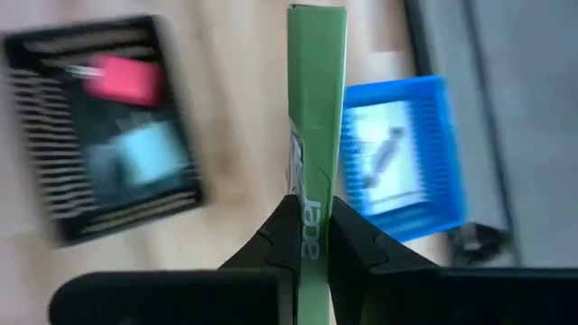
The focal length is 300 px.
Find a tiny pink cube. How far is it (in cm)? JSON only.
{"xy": [127, 81], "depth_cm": 24.3}
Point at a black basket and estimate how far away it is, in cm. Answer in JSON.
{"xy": [93, 206], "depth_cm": 26.0}
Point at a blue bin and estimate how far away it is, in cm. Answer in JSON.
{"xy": [432, 213], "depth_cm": 31.8}
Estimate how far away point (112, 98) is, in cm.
25.2
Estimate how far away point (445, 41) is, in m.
0.453
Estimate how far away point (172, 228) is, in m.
0.280
